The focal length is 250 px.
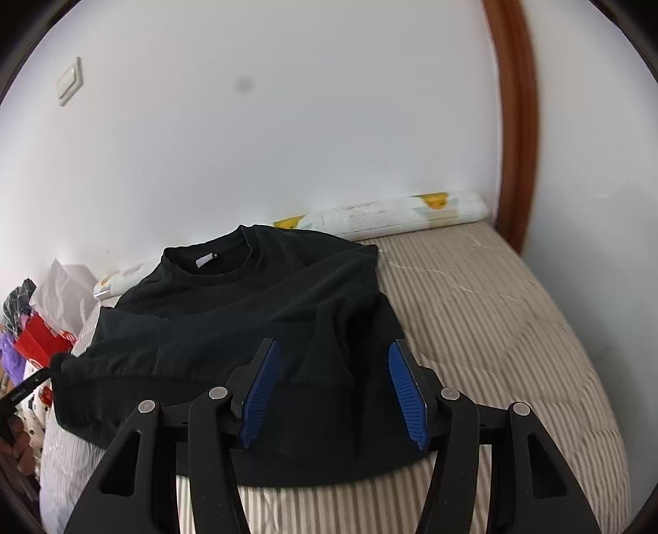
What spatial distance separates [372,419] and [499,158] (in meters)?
0.48

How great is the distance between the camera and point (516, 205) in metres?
0.39

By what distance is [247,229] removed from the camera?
0.37 metres

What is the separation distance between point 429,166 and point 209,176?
375 millimetres

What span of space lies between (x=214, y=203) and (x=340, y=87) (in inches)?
11.16

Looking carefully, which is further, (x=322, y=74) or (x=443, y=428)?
(x=322, y=74)

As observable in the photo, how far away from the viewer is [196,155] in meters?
0.34

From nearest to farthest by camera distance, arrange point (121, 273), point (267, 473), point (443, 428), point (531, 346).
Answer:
1. point (443, 428)
2. point (267, 473)
3. point (531, 346)
4. point (121, 273)

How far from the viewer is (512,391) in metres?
0.18

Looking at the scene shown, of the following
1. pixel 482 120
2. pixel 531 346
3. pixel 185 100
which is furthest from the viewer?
pixel 482 120

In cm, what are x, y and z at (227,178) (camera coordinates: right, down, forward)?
(-17.3, -16.8, 37.3)

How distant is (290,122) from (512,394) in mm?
446

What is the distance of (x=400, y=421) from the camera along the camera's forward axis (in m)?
0.17

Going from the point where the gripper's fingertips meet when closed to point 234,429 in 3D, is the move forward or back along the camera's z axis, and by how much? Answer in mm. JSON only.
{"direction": "back", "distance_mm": 66}

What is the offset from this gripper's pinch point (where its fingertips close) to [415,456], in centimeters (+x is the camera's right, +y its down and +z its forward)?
(6.2, 9.8, 2.0)

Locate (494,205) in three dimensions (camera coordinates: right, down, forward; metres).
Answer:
(0.332, -0.151, 0.426)

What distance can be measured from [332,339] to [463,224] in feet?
1.10

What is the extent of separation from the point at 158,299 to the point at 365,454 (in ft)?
1.31

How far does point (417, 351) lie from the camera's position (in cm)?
24.4

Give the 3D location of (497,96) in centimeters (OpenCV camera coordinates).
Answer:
(29.2, -32.3, 28.6)

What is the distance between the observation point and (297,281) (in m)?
0.33

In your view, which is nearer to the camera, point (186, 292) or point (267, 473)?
point (267, 473)

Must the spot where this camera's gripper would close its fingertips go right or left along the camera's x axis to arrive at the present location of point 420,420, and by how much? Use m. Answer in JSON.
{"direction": "right", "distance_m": 0.027}

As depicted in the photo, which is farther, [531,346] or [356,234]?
[356,234]

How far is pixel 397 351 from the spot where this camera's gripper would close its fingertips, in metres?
0.04

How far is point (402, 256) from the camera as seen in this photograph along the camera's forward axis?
363mm

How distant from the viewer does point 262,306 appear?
31.3 cm
